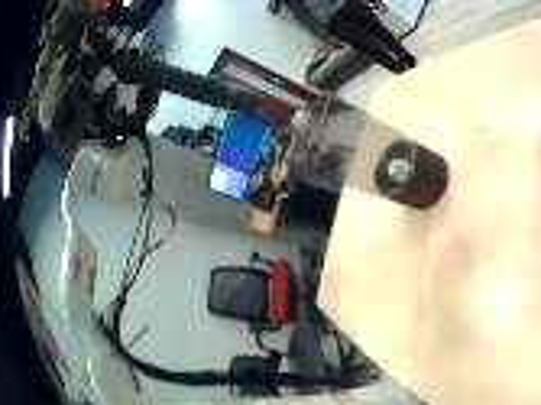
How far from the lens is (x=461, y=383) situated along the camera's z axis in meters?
0.24

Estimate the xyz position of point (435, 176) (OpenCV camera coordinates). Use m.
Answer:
(0.260, -0.042, 0.337)

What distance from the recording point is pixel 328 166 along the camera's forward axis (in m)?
0.34

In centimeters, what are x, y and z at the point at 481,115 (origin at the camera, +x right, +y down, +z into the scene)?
(33.9, -16.0, 29.3)

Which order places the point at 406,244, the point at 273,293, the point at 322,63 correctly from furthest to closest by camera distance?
the point at 322,63
the point at 273,293
the point at 406,244

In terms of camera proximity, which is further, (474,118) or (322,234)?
(322,234)

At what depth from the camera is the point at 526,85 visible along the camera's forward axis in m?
0.20

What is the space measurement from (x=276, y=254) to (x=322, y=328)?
93.9 cm

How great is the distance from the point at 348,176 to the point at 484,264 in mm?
240

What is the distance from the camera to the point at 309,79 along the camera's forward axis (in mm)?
3902

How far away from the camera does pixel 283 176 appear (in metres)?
1.46

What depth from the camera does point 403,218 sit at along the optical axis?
1.473 ft

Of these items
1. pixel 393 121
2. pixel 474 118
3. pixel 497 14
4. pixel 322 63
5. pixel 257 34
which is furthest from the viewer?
pixel 257 34

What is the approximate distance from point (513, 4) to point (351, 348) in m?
2.85

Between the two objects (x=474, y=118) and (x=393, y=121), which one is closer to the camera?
(x=474, y=118)

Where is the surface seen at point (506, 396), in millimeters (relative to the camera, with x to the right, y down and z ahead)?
(236, 276, 165)

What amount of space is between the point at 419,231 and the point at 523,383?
310 millimetres

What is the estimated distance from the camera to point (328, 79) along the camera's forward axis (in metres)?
3.66

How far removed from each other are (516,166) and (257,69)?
3.84m

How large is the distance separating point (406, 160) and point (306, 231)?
263.2 cm

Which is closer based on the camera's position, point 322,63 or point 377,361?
point 377,361

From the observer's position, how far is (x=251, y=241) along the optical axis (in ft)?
9.48

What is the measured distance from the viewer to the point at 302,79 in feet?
13.71
